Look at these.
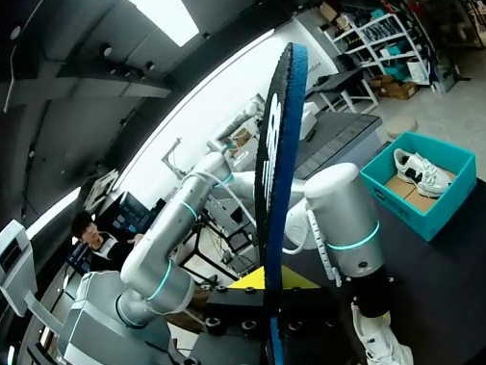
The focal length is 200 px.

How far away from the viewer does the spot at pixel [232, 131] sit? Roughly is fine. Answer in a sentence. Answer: Its depth is about 159 cm.
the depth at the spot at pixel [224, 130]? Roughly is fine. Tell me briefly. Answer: Roughly 155 cm from the viewpoint.
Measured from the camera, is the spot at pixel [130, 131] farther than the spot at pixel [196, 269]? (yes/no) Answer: Yes.
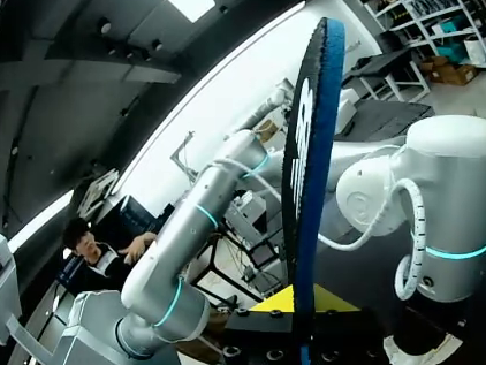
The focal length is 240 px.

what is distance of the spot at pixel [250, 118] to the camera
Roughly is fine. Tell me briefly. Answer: Approximately 158 cm.
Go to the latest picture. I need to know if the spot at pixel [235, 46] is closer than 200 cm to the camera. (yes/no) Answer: No.
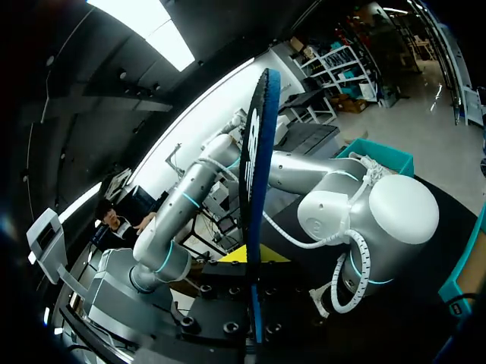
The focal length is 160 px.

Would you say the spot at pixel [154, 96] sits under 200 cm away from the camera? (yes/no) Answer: No.
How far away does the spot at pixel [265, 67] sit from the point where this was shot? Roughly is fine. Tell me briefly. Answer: Looks like 382 cm.
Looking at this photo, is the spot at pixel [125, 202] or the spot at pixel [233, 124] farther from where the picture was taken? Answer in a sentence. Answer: It's the spot at pixel [125, 202].
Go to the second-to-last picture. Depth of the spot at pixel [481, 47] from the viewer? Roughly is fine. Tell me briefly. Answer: 155 cm from the camera.
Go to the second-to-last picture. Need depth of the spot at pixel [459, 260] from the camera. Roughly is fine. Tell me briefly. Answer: About 14 cm.
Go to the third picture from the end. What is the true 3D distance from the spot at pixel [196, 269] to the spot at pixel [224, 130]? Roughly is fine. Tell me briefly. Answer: Roughly 268 cm in a straight line.
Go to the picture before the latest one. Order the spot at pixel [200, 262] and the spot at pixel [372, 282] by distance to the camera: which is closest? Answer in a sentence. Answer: I'd say the spot at pixel [372, 282].
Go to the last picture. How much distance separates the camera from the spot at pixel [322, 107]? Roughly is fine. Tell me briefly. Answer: 346 cm or so.
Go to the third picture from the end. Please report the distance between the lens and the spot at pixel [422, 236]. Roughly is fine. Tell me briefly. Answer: Somewhere near 42 cm.
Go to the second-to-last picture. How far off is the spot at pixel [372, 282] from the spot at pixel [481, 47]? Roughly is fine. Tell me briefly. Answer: Somewhere around 340 cm.
